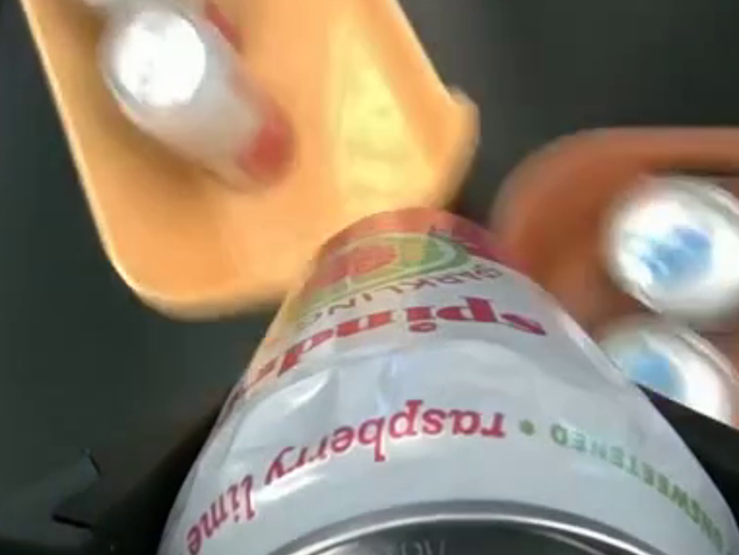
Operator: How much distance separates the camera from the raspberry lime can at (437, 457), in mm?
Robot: Approximately 55 mm.
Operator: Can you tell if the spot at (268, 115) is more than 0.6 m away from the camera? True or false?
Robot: False.
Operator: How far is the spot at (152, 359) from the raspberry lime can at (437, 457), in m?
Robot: Approximately 0.400 m.
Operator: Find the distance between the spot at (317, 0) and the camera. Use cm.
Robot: Approximately 44.2 cm.
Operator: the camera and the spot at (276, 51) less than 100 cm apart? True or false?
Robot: True.
